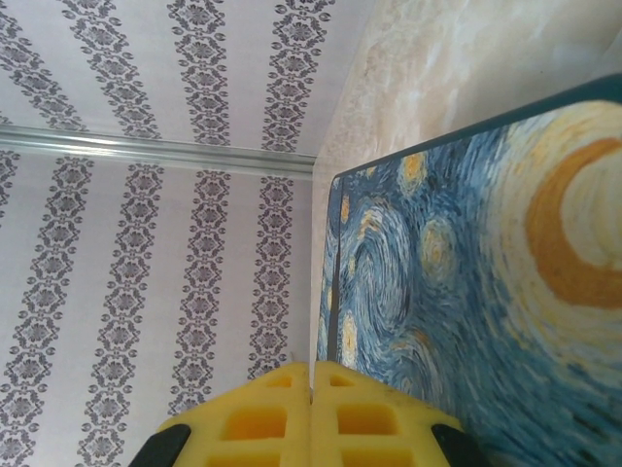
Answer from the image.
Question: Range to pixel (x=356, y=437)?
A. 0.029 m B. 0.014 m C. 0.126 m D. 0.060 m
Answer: D. 0.060 m

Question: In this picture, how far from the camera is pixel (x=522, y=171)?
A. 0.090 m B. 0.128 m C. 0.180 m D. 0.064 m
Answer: D. 0.064 m

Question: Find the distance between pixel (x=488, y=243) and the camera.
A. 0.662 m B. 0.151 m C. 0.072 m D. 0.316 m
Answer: C. 0.072 m

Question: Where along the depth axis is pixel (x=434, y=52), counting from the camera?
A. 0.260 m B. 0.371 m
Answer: A. 0.260 m

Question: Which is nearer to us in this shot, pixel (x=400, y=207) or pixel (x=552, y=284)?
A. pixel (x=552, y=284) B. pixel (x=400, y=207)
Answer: A. pixel (x=552, y=284)

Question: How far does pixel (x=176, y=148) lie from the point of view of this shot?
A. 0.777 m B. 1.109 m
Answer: A. 0.777 m

